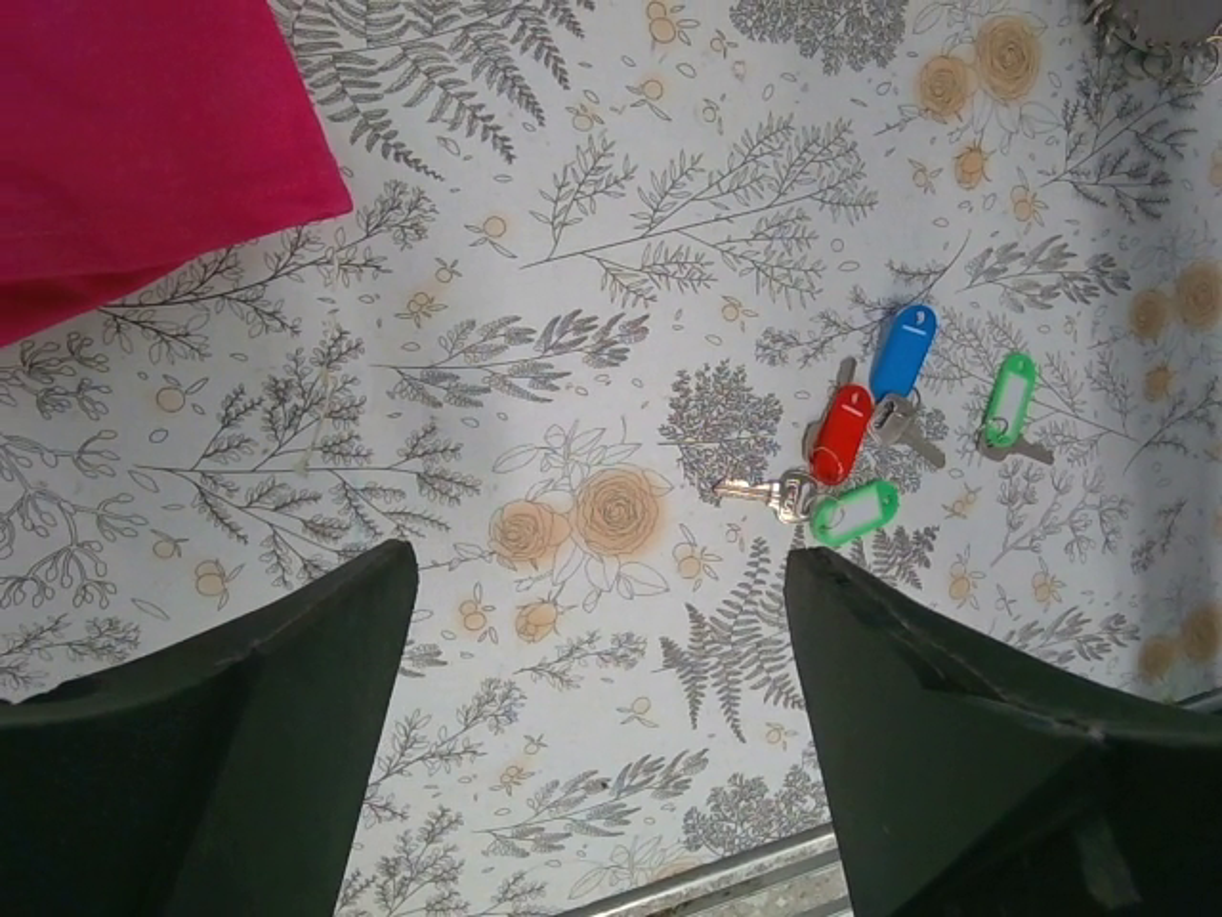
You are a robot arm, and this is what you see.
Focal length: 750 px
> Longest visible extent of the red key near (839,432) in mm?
50
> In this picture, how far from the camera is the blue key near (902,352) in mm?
347
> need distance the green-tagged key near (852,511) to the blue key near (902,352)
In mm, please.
78
